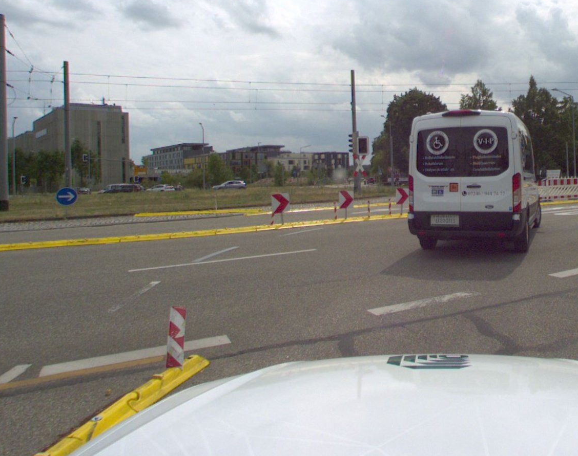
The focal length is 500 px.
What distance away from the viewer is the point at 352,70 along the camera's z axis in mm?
34344

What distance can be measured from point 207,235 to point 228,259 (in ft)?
12.5

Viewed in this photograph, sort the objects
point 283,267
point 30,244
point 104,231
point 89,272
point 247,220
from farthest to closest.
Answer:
point 247,220 > point 104,231 > point 30,244 > point 89,272 > point 283,267

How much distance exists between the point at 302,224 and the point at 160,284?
6906 millimetres

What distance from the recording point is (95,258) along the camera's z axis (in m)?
10.1

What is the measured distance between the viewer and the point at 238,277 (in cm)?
753

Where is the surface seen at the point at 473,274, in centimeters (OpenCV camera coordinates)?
(262, 69, 678)

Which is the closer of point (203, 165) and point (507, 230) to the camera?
point (507, 230)

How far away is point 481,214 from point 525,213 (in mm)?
1680

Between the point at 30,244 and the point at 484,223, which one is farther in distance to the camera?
the point at 30,244

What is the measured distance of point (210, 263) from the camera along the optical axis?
348 inches

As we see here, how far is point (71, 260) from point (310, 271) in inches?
182

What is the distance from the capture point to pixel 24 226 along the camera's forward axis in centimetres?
1665

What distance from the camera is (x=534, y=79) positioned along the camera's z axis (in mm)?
51140

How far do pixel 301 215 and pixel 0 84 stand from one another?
16.5 meters

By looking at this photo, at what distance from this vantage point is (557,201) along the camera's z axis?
1867 cm

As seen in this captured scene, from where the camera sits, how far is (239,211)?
18.7 metres

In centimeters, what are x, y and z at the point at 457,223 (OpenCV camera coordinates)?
(274, -3, 773)

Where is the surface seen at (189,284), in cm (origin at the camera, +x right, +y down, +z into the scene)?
(-121, 72, 740)

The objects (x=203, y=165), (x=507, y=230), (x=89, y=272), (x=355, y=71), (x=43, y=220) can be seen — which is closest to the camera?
(x=507, y=230)

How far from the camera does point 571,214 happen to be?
14032mm

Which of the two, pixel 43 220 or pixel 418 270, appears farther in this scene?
pixel 43 220

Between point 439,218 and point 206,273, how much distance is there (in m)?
3.68
